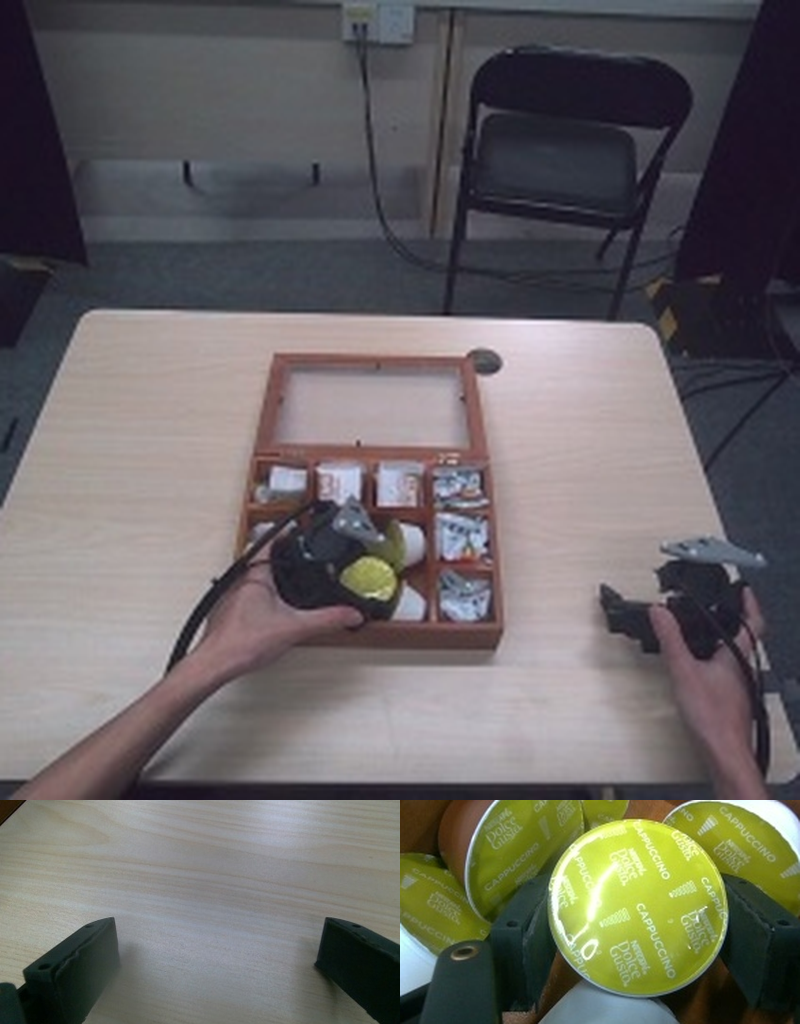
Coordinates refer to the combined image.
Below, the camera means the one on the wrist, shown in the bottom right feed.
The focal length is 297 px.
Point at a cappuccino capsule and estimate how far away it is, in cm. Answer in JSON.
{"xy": [638, 908], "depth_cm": 7.4}
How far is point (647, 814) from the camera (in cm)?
13.9
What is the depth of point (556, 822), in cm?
10.2
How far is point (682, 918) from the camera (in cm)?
7.5
